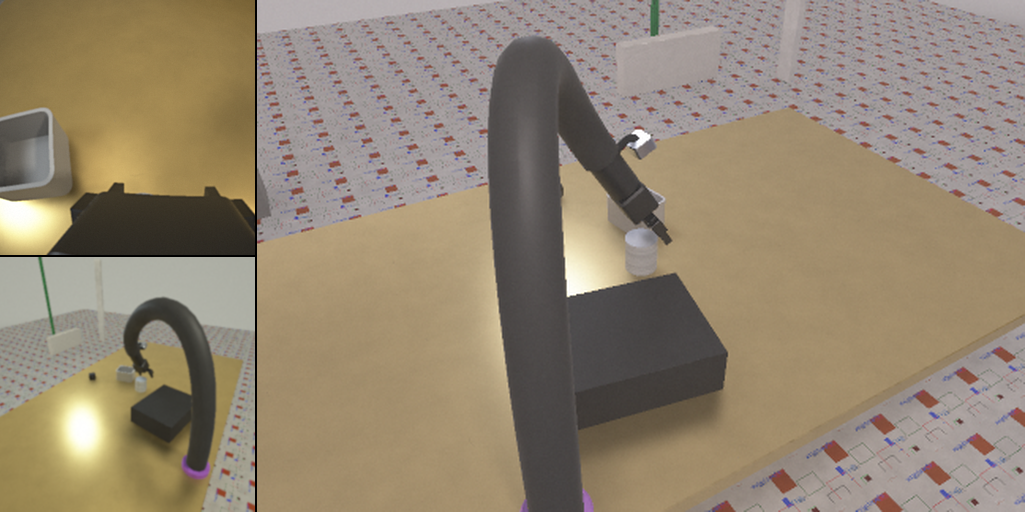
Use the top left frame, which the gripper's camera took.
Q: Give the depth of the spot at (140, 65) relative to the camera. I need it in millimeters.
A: 316 mm
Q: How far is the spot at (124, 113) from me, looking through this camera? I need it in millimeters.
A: 276 mm
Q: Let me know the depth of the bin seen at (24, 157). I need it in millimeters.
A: 250 mm
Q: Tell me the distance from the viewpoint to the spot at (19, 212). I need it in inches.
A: 8.7 in
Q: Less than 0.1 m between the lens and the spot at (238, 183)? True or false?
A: false
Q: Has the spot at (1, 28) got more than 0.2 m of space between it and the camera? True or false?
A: true
